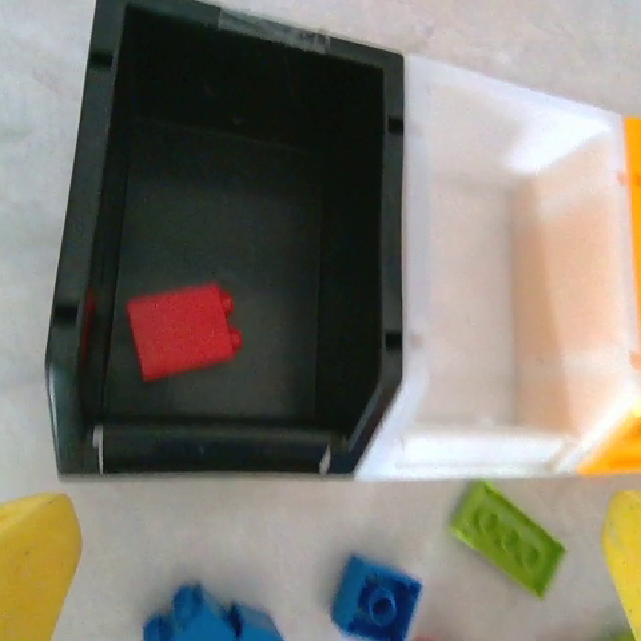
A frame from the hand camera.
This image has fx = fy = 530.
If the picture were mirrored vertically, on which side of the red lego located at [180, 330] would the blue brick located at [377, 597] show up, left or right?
right
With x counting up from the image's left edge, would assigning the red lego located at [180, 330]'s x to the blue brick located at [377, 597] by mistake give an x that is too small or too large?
too small
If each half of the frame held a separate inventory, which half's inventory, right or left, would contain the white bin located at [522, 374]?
right
